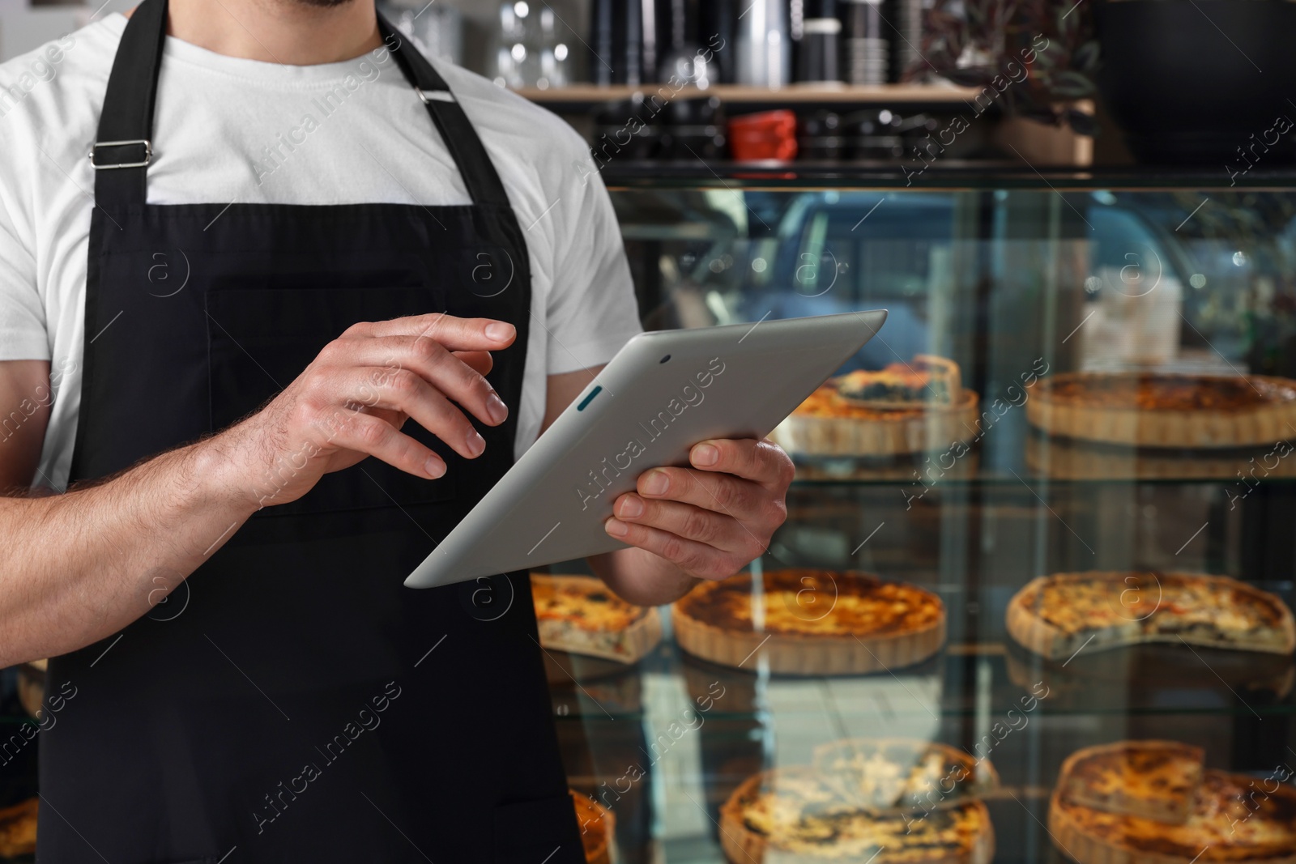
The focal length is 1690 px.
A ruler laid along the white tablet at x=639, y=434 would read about 11in.
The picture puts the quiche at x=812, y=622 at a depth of 55in.
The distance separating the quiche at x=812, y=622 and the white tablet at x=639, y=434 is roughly 23in.
